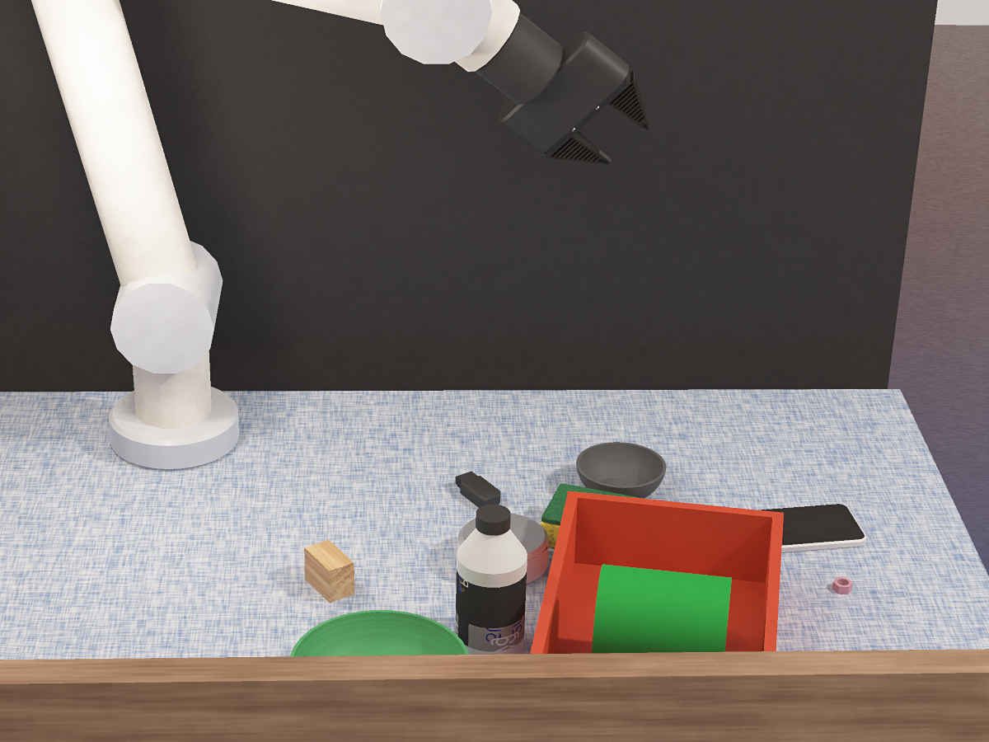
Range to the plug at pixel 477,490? 2.05 m
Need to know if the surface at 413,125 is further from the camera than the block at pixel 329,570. Yes
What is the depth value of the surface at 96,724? 1.03 m
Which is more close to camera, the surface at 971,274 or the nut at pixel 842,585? The nut at pixel 842,585
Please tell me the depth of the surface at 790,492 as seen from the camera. 2.09 m
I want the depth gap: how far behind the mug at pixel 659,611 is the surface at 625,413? 0.50 m
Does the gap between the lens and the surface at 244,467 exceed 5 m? No
